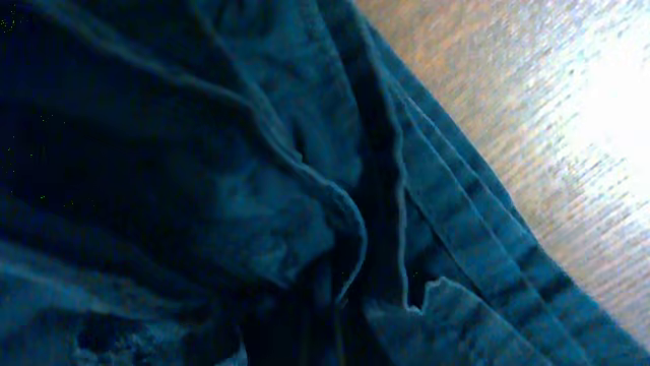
> Estimate the distance between the camera and the spot at pixel x=416, y=195. In cm, please. Use a full sentence.
In camera coordinates, the spot at pixel x=416, y=195 has a depth of 9.0 cm.
> Camera distance of the spot at pixel x=268, y=193 in cm? Use a full sentence.
Along the camera's viewing axis, the spot at pixel x=268, y=193 is 9.7 cm out.
> What's the camera's distance to the spot at pixel x=111, y=157 in cm? Use a full sentence.
The distance between the camera and the spot at pixel x=111, y=157 comes out to 9.9 cm.
